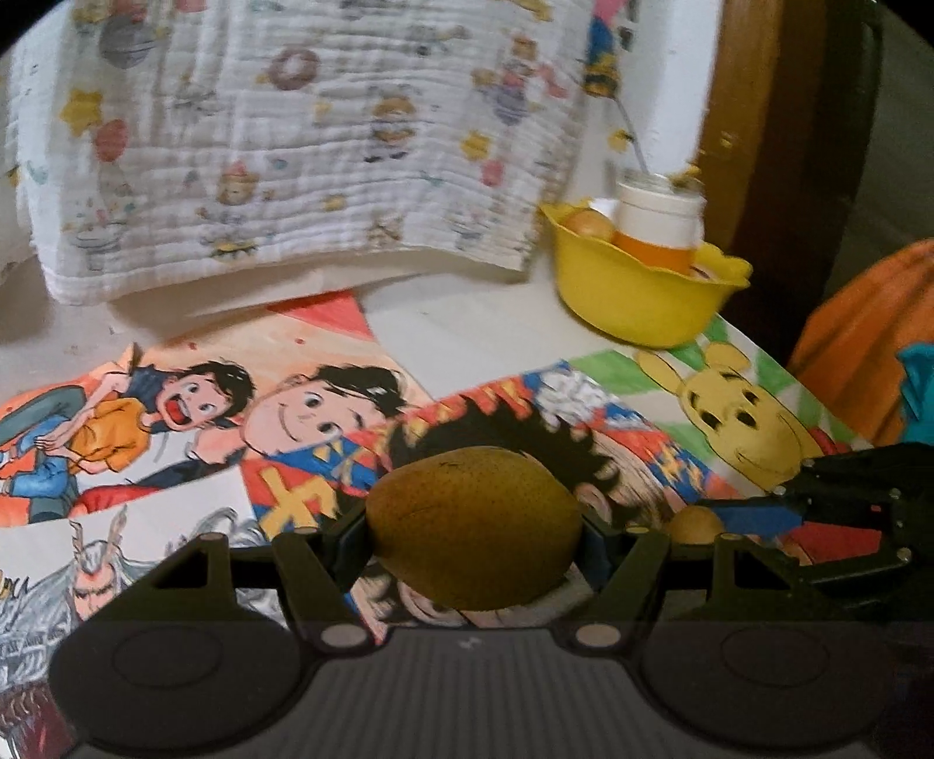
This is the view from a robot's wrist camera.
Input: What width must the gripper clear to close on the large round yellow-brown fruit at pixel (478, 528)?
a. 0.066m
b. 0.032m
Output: a
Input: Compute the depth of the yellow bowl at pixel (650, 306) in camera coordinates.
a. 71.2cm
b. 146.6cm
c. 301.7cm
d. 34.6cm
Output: d
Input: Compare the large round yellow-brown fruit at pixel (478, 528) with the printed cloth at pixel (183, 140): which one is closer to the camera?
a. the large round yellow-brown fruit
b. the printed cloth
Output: a
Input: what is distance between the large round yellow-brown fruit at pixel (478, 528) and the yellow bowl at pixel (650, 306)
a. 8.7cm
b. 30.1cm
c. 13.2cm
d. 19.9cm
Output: b
